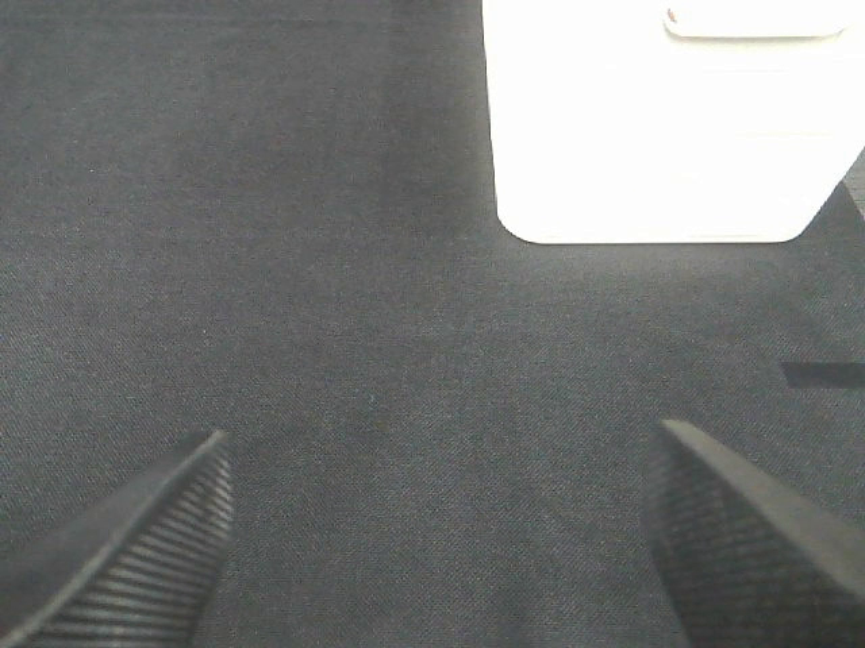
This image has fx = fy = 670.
the dark strip @ (x=823, y=373) left/right of gripper ... right
the dark strip @ (x=823, y=373) ahead of fingertips along the approach axis (mm) ... 270
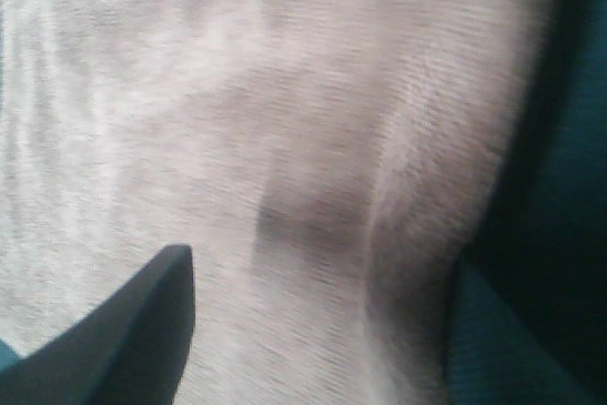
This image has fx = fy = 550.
the towel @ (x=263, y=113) left/right of gripper ... left
the towel ahead of fingertips along the approach axis (mm) ... 24
